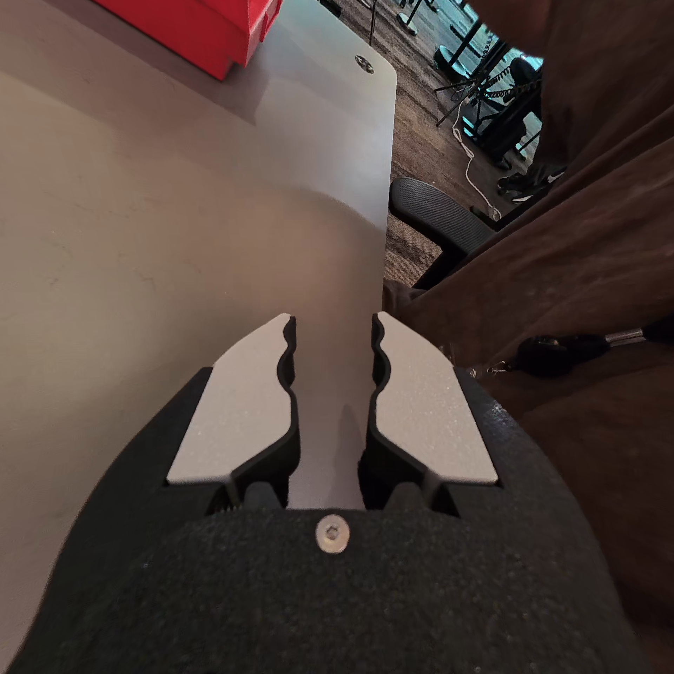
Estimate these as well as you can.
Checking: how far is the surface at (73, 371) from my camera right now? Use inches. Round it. 6 inches
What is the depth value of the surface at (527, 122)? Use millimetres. 2968 millimetres
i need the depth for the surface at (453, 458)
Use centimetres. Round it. 7 centimetres
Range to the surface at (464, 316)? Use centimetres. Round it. 30 centimetres
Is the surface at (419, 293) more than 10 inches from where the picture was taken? yep
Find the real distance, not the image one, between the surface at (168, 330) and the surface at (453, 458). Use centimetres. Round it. 18 centimetres
